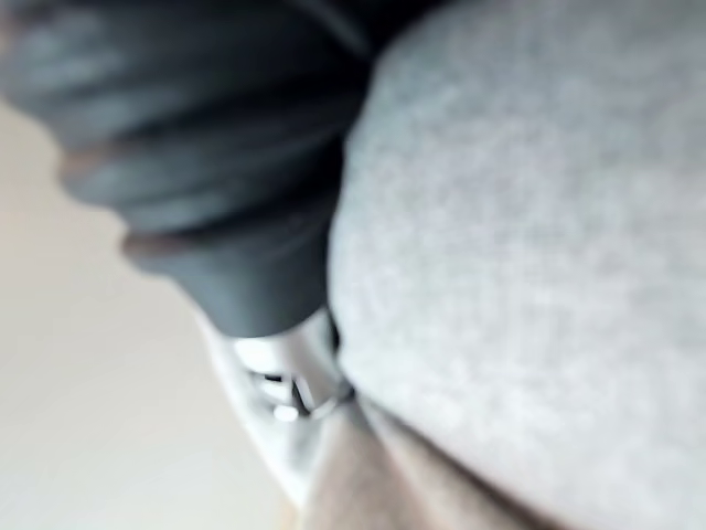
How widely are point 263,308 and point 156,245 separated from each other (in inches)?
0.99

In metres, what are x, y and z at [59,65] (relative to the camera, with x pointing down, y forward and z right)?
(-0.032, 0.050, -0.043)

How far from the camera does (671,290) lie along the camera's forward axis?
0.06 metres

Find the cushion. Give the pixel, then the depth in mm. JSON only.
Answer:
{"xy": [528, 222], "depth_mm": 63}

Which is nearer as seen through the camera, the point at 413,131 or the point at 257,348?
the point at 413,131

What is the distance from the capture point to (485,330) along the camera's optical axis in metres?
0.07

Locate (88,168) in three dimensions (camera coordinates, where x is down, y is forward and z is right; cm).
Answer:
(-2.0, 6.0, -4.6)

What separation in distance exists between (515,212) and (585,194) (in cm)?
1.3

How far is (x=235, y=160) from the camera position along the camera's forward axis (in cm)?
5.9

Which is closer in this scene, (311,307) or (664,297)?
(664,297)

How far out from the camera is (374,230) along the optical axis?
0.227ft

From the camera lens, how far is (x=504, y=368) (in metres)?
0.07

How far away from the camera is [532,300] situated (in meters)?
0.07

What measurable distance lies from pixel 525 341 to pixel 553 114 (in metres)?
0.04

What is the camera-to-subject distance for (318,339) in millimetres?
83

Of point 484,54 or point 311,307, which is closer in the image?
point 484,54

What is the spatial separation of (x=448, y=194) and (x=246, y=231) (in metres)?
0.04

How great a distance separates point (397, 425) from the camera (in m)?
0.07
